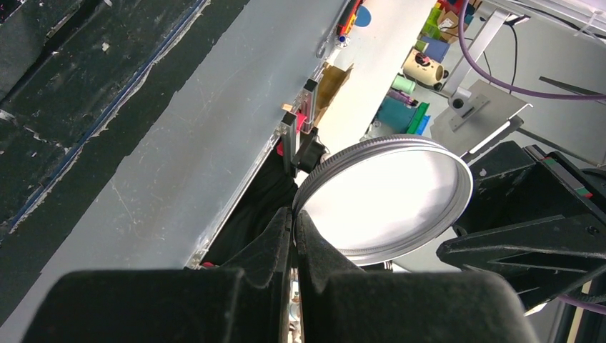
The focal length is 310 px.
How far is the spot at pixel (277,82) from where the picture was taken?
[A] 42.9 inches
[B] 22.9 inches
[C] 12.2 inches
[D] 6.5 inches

[B]

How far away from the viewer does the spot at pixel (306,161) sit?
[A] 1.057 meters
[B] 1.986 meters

[A]

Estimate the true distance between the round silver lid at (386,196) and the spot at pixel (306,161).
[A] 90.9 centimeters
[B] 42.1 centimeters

[A]

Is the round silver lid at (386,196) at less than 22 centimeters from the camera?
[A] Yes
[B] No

[A]

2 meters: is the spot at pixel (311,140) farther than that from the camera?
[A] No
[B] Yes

[A]

